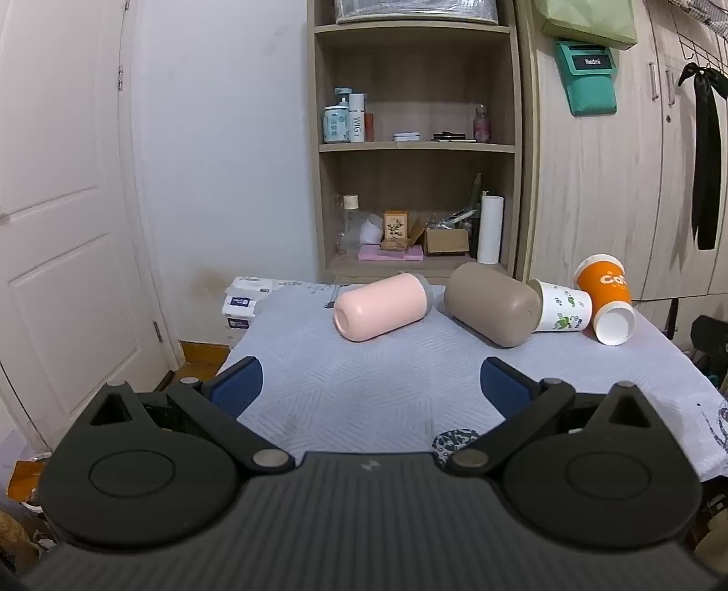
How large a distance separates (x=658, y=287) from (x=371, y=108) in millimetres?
1010

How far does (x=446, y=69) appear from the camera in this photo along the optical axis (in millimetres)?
866

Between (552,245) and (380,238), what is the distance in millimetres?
495

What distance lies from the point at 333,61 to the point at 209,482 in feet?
3.352

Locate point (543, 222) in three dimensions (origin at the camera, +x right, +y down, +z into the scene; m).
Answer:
(0.400, -0.131, 0.691)

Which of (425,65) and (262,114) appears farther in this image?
(262,114)

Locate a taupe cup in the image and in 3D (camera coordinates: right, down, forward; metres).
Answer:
[492,304], at (0.137, 0.027, 0.359)

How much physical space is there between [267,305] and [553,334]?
40.0 cm

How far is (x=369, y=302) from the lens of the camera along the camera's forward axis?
0.381 meters

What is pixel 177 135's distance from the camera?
3.594 feet

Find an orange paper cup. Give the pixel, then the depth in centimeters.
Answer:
[608,296], 35.6 centimeters

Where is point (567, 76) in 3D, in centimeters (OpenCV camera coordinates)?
(42.9, -44.0, 53.6)

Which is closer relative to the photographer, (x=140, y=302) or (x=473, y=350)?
(x=473, y=350)

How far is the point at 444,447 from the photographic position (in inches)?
9.46

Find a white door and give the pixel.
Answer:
(59, 204)

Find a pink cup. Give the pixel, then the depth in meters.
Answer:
(382,307), 0.385 meters

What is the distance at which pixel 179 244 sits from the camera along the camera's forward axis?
1270 millimetres

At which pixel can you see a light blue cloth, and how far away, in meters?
(364, 382), 0.321 meters

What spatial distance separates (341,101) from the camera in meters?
0.778

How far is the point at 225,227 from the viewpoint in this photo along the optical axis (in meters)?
1.228

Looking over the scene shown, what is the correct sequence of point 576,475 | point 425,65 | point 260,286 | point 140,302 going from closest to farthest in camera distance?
point 576,475 < point 425,65 < point 260,286 < point 140,302

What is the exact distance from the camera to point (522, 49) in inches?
23.13
